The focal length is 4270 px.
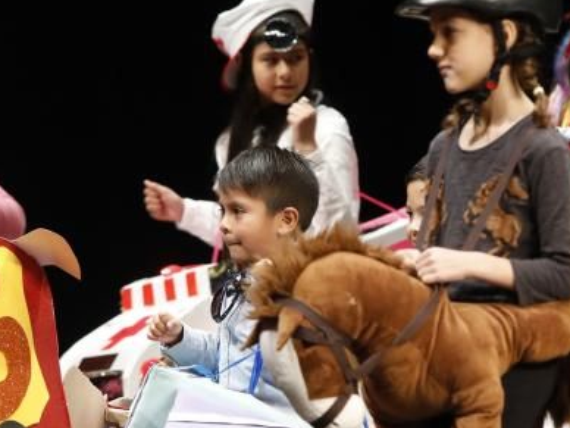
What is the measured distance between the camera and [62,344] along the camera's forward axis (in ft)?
45.1

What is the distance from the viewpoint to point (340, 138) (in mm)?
10210

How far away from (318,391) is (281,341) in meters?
0.17

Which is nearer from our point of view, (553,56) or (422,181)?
(422,181)

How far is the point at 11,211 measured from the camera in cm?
955

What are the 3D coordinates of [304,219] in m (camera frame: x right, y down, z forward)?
(0.04, 0.01, 8.06)

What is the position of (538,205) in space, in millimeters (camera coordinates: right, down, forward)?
(359, -13, 6037)

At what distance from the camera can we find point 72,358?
10.3 meters

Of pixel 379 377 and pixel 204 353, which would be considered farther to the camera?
pixel 204 353

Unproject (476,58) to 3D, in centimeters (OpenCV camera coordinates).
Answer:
(28, -22, 616)

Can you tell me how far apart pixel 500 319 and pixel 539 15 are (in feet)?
1.80

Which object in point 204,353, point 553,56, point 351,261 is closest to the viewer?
point 351,261

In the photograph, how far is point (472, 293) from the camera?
600cm

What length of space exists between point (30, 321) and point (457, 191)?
1.30 metres

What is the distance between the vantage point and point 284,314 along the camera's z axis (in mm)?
5579

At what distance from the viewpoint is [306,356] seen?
5.62 meters

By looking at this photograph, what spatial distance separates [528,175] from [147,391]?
177cm

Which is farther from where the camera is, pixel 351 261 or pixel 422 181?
pixel 422 181

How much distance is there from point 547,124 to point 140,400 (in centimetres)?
170

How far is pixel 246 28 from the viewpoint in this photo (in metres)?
10.4

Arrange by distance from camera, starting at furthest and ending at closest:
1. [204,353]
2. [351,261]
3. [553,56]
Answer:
[553,56], [204,353], [351,261]

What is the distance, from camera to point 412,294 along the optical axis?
5692mm

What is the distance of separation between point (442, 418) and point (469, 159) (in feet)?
1.50
